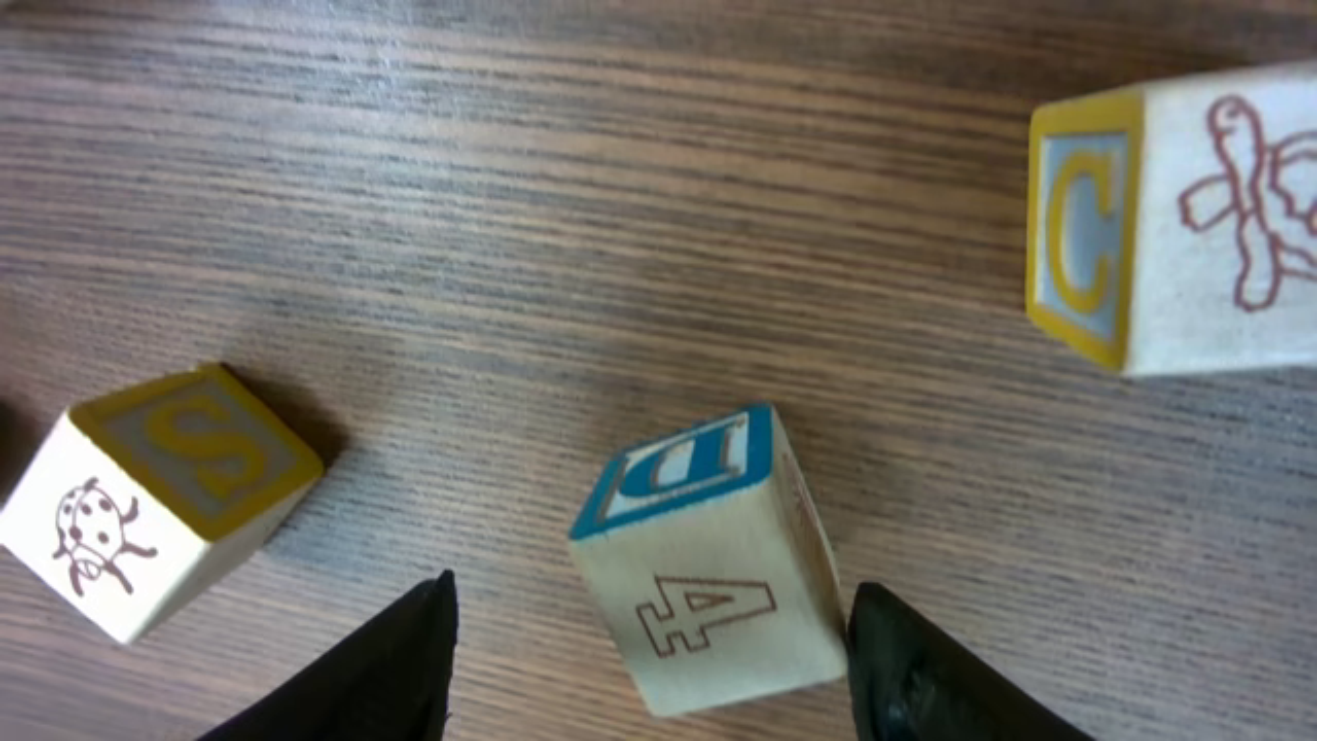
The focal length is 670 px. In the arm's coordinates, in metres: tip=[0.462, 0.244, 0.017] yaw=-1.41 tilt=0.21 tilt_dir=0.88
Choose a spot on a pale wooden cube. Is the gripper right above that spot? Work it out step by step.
Pale wooden cube: pixel (171, 474)
Going straight down, the gripper lands at: (651, 613)
Offset right in the image: about -0.078 m
Offset up in the image: about 0.015 m
Image right, in the arm's axes = (cos(yaw), sin(yaw)) = (cos(-1.41), sin(-1.41)) = (0.160, -0.987)
Image up, in the arm's axes = (-sin(yaw), cos(yaw)) = (0.987, 0.160)
Move = offset right * image right + offset up * image up = -0.078 * (0.160, -0.987) + 0.015 * (0.987, 0.160) = (0.002, 0.079) m
Goal = tip + move = (0.462, 0.244) + (0.002, 0.079) = (0.464, 0.323) m
Distance to move = sqrt(0.002^2 + 0.079^2) = 0.079 m
Lined up (within 0.02 m)? 0.079 >= 0.02, so no
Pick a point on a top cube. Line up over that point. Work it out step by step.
Top cube: pixel (1173, 161)
Going straight down, the gripper lands at: (651, 613)
Offset right in the image: about 0.054 m
Offset up in the image: about 0.061 m
Image right, in the arm's axes = (cos(yaw), sin(yaw)) = (cos(-1.41), sin(-1.41)) = (0.160, -0.987)
Image up, in the arm's axes = (-sin(yaw), cos(yaw)) = (0.987, 0.160)
Move = offset right * image right + offset up * image up = 0.054 * (0.160, -0.987) + 0.061 * (0.987, 0.160) = (0.069, -0.044) m
Goal = tip + move = (0.462, 0.244) + (0.069, -0.044) = (0.531, 0.200) m
Distance to move = sqrt(0.069^2 + (-0.044)^2) = 0.082 m
Lined up already (within 0.02 m)? 0.082 >= 0.02, so no
